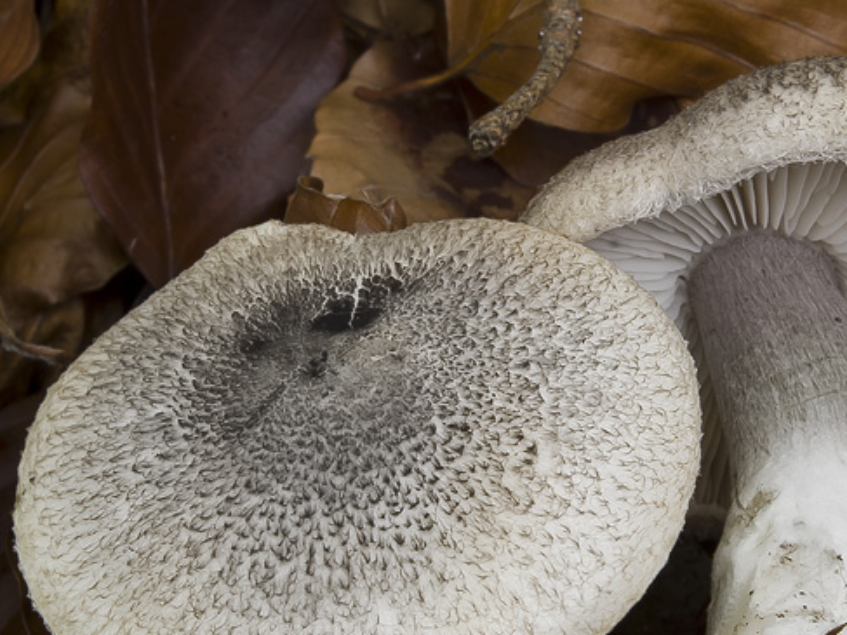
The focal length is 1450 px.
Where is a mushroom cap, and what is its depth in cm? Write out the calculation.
Position in the image: (359, 481)
Endpoints: (25, 574), (693, 381)
Size in the image = sqrt((693 - 25)**2 + (574 - 381)**2) = 695 px
Actual size ~ 5.9 cm
Depth = focal length * actual size / size in the image = 1450 * 5.9 / 695 = 12.3 cm
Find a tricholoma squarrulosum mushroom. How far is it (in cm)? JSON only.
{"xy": [837, 378], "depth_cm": 14.0}
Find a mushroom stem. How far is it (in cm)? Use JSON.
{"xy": [802, 528], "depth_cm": 13.3}
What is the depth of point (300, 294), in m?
0.139
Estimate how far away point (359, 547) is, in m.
0.119
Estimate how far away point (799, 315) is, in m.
0.144
